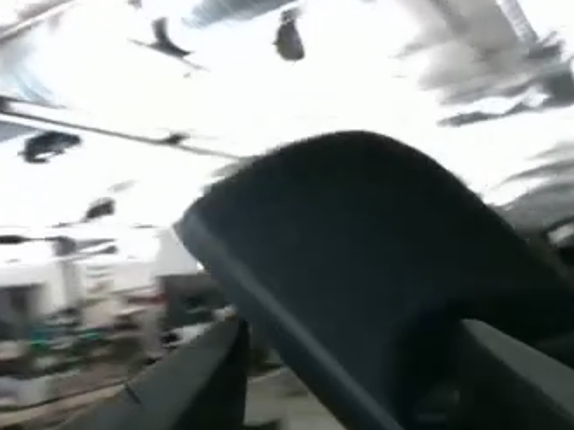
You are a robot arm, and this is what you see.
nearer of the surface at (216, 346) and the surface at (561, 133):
The surface at (216, 346)
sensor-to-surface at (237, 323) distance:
0.10m
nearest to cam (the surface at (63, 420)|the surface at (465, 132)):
The surface at (63, 420)
